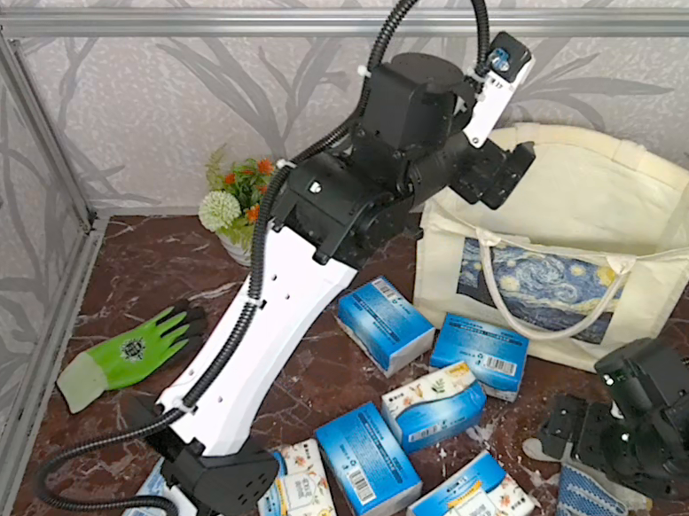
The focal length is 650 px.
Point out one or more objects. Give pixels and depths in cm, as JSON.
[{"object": "green black work glove", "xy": [146, 351], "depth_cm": 102.2}]
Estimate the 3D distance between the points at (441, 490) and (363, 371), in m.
0.248
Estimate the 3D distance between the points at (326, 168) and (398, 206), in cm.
6.4
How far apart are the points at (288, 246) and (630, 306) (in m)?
0.592
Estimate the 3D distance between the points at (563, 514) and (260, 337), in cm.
56.7
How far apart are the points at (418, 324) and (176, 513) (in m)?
0.505
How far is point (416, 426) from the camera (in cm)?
86.3
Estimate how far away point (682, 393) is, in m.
0.551
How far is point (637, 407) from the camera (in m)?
0.570
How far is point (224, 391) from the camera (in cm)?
49.0
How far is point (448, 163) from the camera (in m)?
0.570
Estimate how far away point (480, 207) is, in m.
0.635
